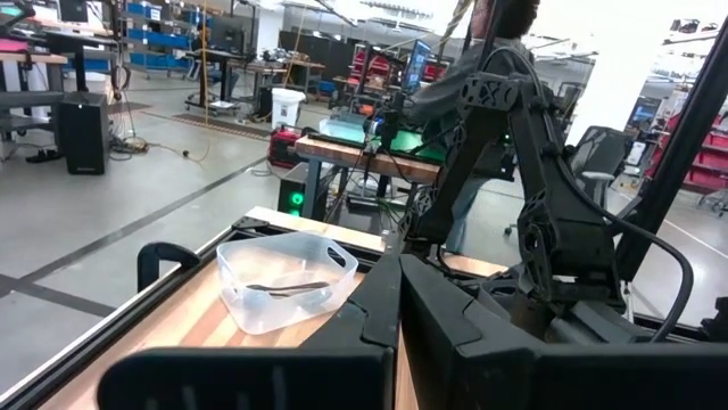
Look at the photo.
Figure out whether point (x=229, y=379) or point (x=44, y=313) is nearer the camera.
=> point (x=229, y=379)
Length of the straight line joining point (x=443, y=367) and point (x=44, y=313)? [metres] Just the number.
=> 2.16
quick check: point (x=46, y=89) or point (x=443, y=367) closer to cam?
=> point (x=443, y=367)
Compute the depth of point (x=710, y=190) in camera coordinates. [metres] Just the number.
=> 4.97
